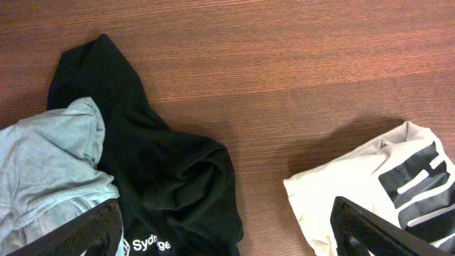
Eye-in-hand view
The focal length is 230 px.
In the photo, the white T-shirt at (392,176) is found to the right of the gripper.
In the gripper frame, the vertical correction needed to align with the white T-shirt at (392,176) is 91mm down.
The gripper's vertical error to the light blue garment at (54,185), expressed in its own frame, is 86mm down.
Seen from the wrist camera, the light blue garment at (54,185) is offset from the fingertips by 179mm to the left.
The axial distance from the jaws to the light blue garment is 115mm.
